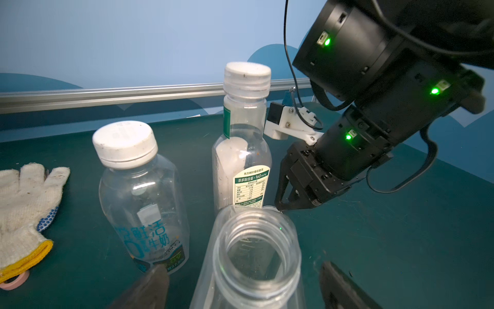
Which horizontal and vertical shift centers the end effector on the white bottle cap at (x=124, y=142)? Answer in cm.
Answer:
8.2 cm left / 4.9 cm up
At what distance from the camera does the white bottle cap at (x=124, y=142) appear? Answer in cm.
Answer:
approx. 11.9 cm
